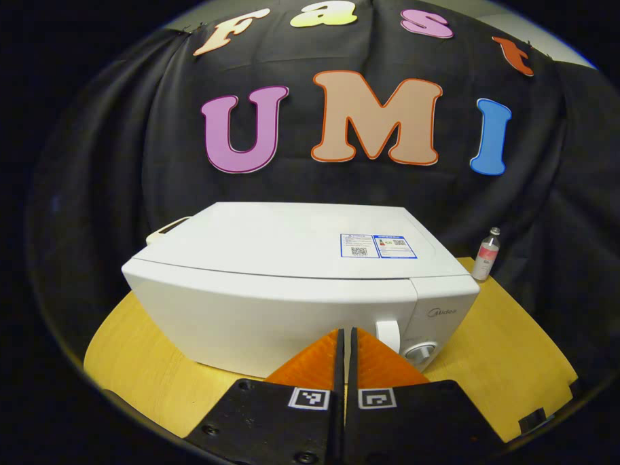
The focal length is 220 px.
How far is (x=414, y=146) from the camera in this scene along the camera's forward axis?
1.574 feet

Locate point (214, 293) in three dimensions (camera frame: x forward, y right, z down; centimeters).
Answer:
(16.0, -8.0, 5.5)

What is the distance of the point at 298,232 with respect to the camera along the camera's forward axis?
0.255 metres

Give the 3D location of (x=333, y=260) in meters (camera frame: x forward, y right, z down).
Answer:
(0.198, 0.021, 0.029)

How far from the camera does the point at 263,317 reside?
0.166 metres

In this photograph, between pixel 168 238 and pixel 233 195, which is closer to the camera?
pixel 168 238

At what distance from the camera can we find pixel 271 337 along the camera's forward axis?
181mm

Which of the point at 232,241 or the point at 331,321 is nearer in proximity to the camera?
the point at 331,321

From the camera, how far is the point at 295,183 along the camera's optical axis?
58.4 cm

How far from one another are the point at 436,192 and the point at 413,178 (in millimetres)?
84

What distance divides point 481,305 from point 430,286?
40.9cm

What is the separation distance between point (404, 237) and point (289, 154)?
435 millimetres

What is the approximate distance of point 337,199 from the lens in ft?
1.907

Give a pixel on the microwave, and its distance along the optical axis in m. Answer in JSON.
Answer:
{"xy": [295, 286], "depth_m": 0.164}

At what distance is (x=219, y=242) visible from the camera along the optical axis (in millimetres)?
232

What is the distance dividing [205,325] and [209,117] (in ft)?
2.260

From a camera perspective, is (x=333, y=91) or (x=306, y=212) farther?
(x=333, y=91)

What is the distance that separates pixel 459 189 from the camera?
19.93 inches
